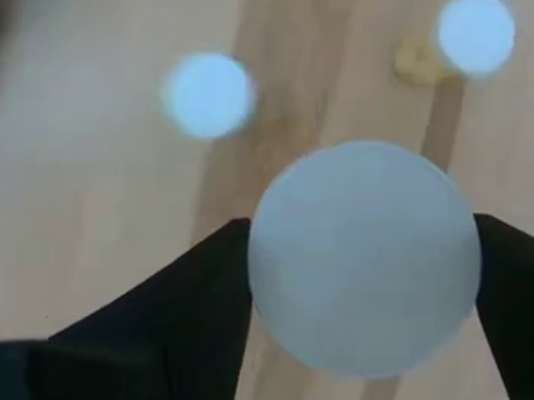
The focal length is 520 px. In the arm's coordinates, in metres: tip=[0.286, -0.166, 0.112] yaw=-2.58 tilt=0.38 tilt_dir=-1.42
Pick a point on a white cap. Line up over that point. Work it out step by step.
White cap: pixel (365, 256)
Where the gripper would land: (358, 240)
Offset right in the picture ~ -0.001 m
Offset up in the picture ~ 0.000 m
Picture right, in the arm's axes = (cos(yaw), sin(yaw)) = (cos(-2.58), sin(-2.58)) = (-0.846, -0.533)
Picture up, in the arm's axes = (-sin(yaw), cos(yaw)) = (0.533, -0.846)
Move = offset right * picture right + offset up * picture up = -0.001 * (-0.846, -0.533) + 0.000 * (0.533, -0.846) = (0.001, 0.001) m
Target = tip + move = (0.286, -0.166) + (0.001, 0.001) = (0.287, -0.165) m
Length of the move = sqrt(0.001**2 + 0.001**2) = 0.001 m
Lined up already (within 0.02 m)? 0.001 < 0.02, so yes
